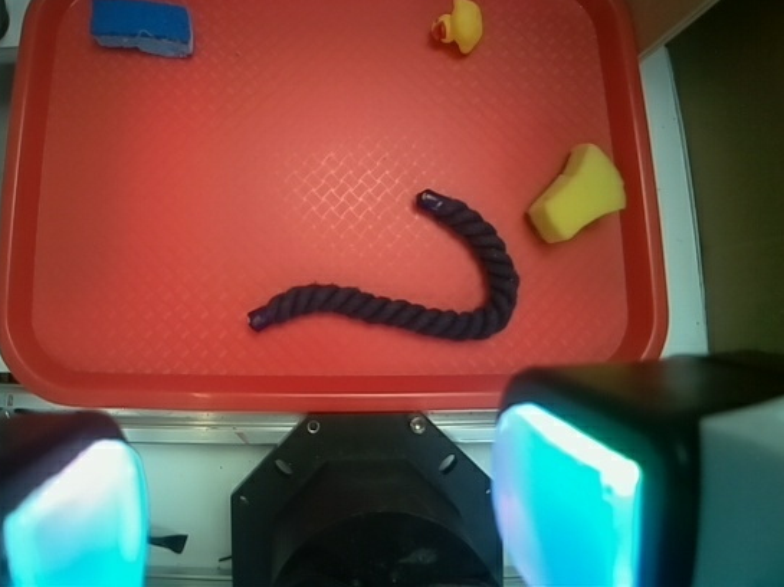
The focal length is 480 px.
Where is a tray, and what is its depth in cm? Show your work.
Pixel: (179, 190)
Edges: (5, 177), (652, 177)
Apparent size = 652 - 5 = 647 px
True size ≈ 41.1 cm
Distance from the camera = focal length × true size / apparent size = 480 × 41.1 / 647 = 30.5 cm
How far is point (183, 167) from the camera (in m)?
0.304
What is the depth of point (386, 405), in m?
0.271
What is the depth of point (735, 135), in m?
0.282
